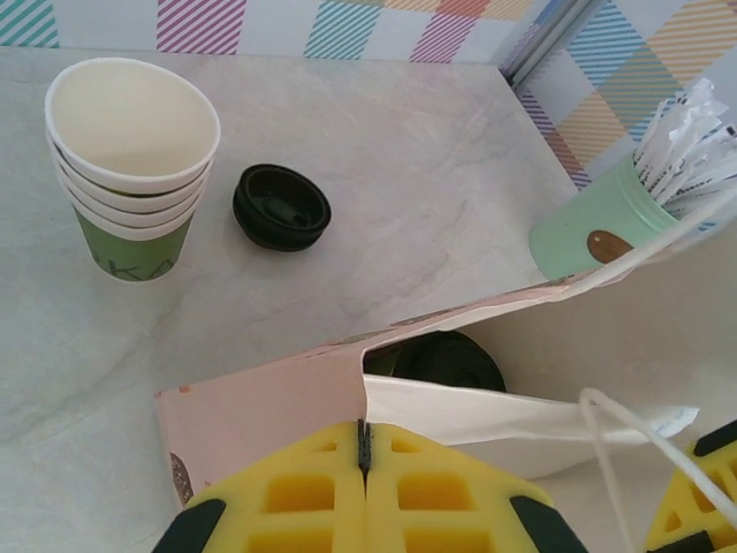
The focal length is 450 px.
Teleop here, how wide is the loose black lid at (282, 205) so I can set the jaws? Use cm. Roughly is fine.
9 cm

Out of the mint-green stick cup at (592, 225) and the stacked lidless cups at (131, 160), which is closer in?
the stacked lidless cups

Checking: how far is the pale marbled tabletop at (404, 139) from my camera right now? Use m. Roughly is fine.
0.58 m

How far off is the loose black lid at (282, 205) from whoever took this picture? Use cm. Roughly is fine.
43 cm

